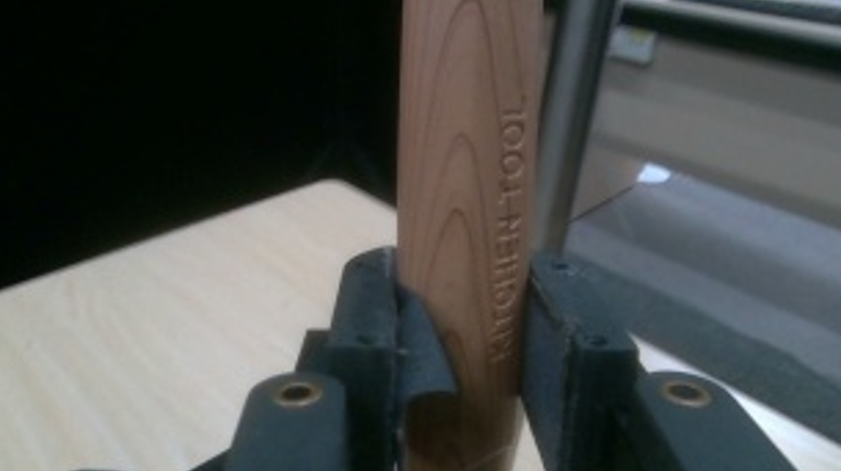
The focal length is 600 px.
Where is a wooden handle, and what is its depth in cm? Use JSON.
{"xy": [470, 56], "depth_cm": 7.9}
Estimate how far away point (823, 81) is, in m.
1.304
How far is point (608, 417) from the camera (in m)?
0.076
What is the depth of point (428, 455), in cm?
9.6
